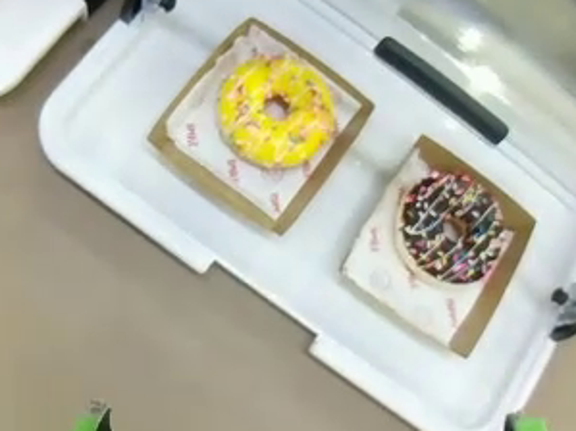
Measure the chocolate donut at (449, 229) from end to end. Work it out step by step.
True size ≈ 9.0 cm
Edge pixels: (450, 174), (450, 283)
Apparent size = 283 - 174 = 109 px
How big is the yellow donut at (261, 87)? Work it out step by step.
True size ≈ 9.3 cm
Edge pixels: (218, 116), (333, 109)
Apparent size = √((333 - 218)² + (116 - 109)²) = 115 px
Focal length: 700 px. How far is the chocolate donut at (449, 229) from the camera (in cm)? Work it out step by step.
Distance = focal length × true size / apparent size = 700 × 9.0 / 109 = 57.8 cm
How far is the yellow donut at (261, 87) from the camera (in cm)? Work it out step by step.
Distance = focal length × true size / apparent size = 700 × 9.3 / 115 = 56.6 cm
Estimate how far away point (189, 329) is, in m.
0.533
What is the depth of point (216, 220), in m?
0.545
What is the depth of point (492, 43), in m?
0.424
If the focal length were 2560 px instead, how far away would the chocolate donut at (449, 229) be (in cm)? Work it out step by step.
Distance = focal length × true size / apparent size = 2560 × 9.0 / 109 = 211.4 cm
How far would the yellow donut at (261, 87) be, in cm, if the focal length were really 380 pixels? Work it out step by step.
Distance = focal length × true size / apparent size = 380 × 9.3 / 115 = 30.7 cm
